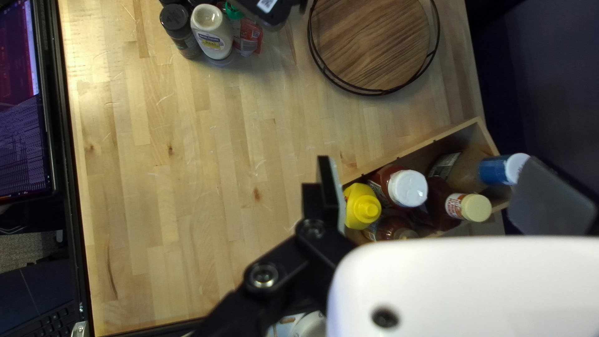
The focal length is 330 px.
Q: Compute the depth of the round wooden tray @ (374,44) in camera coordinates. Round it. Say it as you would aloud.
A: sixty centimetres
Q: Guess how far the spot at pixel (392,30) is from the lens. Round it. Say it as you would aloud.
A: sixty-one centimetres
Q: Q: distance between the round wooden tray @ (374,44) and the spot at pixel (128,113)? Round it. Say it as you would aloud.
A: forty-six centimetres
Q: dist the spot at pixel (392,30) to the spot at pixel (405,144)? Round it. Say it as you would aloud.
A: twenty-one centimetres
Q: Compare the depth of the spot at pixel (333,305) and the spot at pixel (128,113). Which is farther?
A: the spot at pixel (128,113)
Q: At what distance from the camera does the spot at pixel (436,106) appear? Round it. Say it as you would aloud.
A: sixty-three centimetres
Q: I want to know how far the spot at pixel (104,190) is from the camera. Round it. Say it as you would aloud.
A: fifty-seven centimetres
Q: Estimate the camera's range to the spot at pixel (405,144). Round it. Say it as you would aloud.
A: sixty-two centimetres
